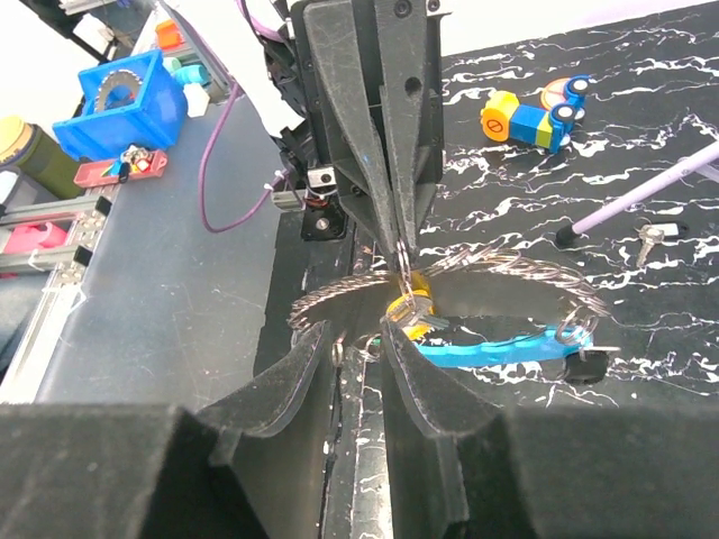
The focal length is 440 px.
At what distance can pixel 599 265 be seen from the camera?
510mm

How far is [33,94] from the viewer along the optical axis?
2.18m

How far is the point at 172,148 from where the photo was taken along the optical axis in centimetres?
86.3

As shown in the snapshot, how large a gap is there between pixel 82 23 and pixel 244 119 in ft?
4.11

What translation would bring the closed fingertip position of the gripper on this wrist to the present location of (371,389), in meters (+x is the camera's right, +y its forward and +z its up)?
(0.015, 0.378, -0.118)

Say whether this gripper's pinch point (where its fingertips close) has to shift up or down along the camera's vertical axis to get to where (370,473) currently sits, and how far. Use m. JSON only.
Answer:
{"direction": "down", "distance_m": 0.201}

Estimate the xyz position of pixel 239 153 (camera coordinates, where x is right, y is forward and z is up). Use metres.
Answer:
(-0.217, 0.795, 0.218)

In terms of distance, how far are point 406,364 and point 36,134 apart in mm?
2506

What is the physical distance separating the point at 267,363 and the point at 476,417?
0.54m

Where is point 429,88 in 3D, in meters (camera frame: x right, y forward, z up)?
(0.036, 0.229, 0.097)

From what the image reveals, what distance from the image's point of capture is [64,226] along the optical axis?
2.838 feet

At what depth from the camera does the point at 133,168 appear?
84.0 cm

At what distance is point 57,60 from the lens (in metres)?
2.20

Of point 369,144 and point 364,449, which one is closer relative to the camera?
point 369,144

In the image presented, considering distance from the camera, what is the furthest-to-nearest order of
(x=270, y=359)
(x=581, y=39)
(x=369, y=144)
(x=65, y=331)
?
1. (x=65, y=331)
2. (x=581, y=39)
3. (x=270, y=359)
4. (x=369, y=144)

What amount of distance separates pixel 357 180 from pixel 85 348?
67.4 cm

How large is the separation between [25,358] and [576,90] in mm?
938

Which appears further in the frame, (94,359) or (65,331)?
(65,331)

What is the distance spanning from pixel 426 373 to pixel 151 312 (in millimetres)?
687

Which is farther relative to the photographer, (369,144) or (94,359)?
(94,359)

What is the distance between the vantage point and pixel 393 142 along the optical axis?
0.19 metres

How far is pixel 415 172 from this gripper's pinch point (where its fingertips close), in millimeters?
97

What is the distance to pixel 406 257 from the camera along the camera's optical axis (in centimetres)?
18.7

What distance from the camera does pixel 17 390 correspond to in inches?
27.82

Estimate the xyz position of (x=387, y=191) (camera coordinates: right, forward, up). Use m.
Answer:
(0.012, 0.191, 0.036)

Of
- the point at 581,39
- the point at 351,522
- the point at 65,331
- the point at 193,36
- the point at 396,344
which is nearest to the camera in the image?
the point at 396,344

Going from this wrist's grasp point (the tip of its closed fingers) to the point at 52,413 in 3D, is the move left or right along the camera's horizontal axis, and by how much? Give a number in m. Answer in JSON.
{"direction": "left", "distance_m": 0.022}
